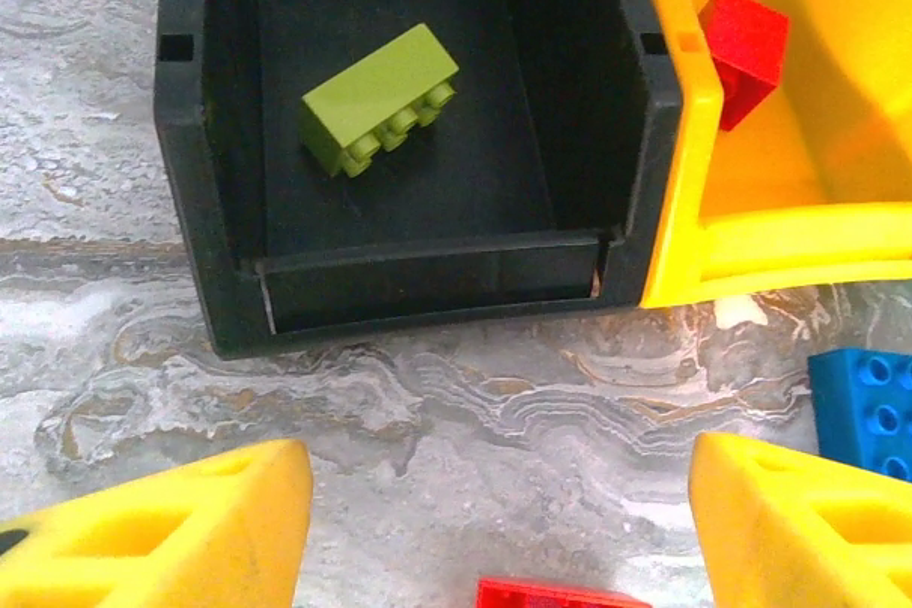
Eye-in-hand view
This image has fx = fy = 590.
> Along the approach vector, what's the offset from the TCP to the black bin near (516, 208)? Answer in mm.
approx. 129 millimeters
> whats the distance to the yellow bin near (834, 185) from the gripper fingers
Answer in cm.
approx. 21.2 centimeters
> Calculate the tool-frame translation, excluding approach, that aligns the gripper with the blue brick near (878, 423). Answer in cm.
right by 12.6 centimeters; down by 6.3 centimeters
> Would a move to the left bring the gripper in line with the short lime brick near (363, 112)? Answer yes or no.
yes
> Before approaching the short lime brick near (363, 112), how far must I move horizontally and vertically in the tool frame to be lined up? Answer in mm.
left by 40 millimeters; up by 32 millimeters
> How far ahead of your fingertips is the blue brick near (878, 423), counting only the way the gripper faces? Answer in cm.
approx. 8.1 centimeters
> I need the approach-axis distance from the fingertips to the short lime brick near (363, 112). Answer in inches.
approx. 4.3 inches
